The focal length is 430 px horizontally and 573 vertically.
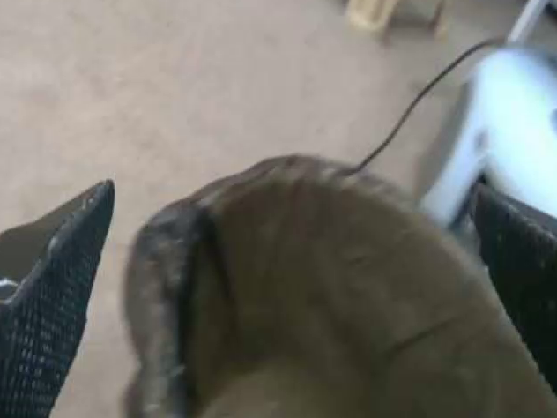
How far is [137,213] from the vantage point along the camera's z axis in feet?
1.854

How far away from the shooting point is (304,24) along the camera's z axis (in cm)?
108.8

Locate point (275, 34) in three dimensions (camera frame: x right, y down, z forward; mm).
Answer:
(-9, -303, 1002)

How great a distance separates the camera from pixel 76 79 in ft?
2.215

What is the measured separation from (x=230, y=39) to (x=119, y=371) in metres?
0.630

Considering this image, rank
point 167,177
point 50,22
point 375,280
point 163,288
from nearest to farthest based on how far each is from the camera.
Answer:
point 163,288
point 375,280
point 167,177
point 50,22

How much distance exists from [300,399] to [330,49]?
2.607 feet

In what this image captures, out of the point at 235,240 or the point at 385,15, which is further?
the point at 385,15

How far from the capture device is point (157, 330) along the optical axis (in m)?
0.184

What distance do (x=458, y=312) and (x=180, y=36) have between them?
0.710 meters

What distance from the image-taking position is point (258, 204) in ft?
0.919

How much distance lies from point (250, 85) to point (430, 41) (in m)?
0.714

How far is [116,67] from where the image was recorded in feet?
2.396

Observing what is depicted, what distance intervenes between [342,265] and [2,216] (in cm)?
40.9

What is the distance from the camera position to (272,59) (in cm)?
93.1

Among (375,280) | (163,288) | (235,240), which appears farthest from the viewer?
(375,280)

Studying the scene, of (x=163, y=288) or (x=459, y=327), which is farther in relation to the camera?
(x=459, y=327)

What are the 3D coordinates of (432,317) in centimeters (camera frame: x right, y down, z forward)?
(11.1, 5.9, 32.6)

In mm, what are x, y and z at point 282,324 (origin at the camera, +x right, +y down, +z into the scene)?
(2, 71, 358)

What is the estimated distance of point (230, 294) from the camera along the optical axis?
1.033 feet

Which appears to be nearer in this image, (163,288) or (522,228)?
(522,228)

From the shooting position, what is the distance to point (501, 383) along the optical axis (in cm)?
29.8

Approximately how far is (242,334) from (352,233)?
110mm
